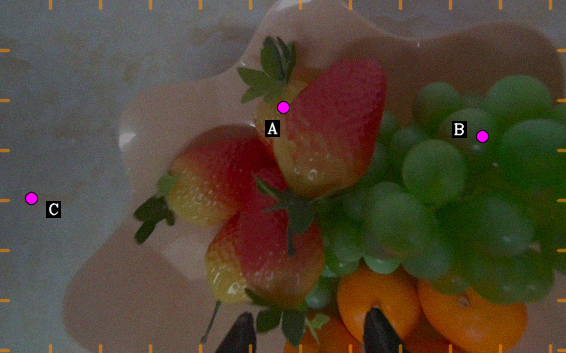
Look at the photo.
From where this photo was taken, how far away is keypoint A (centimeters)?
13.8cm
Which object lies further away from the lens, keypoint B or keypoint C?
keypoint C
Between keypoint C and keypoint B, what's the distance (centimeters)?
32.3cm
